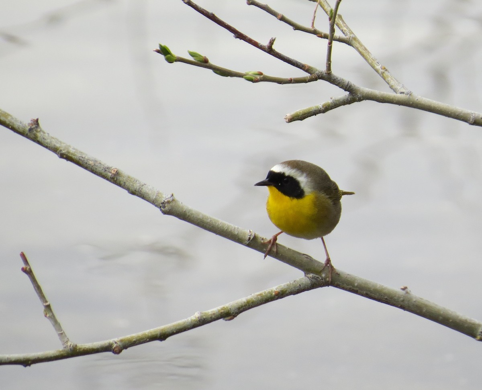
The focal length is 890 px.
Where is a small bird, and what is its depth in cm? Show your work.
Pixel: (303, 202)
Edges: (283, 161), (330, 281)
Size in pixels = sqrt((330 - 283)**2 + (281 - 161)**2) = 129 px
Physical size ~ 8.6 cm
Depth = focal length * physical size / size in pixels = 890 * 8.6 / 129 = 59.3 cm
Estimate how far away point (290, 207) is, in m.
0.59
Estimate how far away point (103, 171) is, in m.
0.41
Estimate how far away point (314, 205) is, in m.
0.59
